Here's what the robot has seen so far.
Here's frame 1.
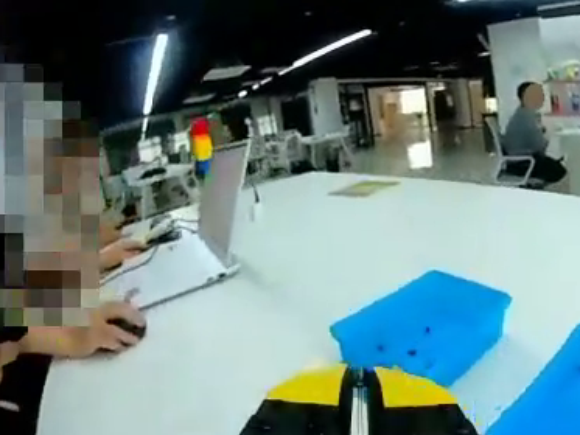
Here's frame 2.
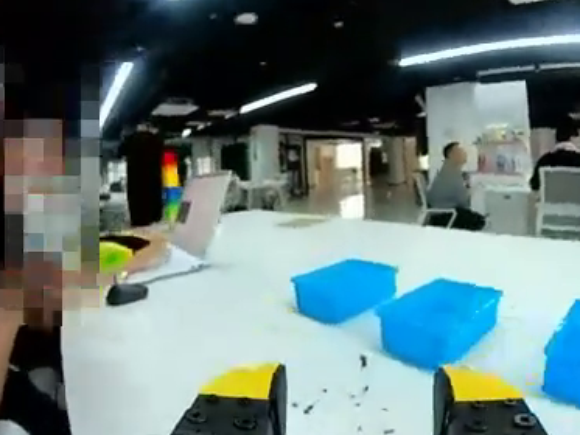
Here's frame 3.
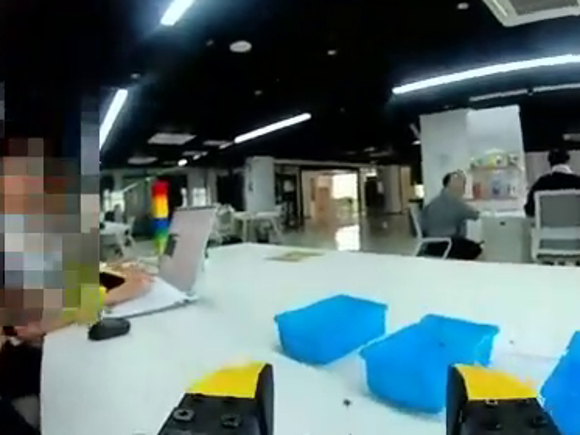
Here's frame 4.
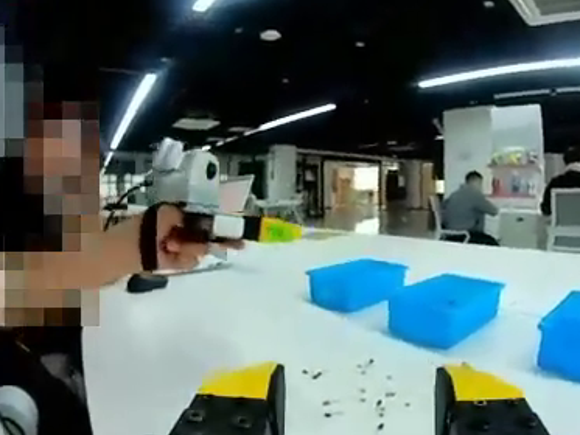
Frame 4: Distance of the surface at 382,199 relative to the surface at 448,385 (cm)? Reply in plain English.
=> That's roughly 463.4 cm.
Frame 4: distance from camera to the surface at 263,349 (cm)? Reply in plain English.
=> The camera is 41.3 cm from the surface at 263,349.
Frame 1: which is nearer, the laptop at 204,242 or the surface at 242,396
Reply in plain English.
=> The surface at 242,396 sits closer.
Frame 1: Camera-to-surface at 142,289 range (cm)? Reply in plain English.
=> It's about 62.7 cm away.
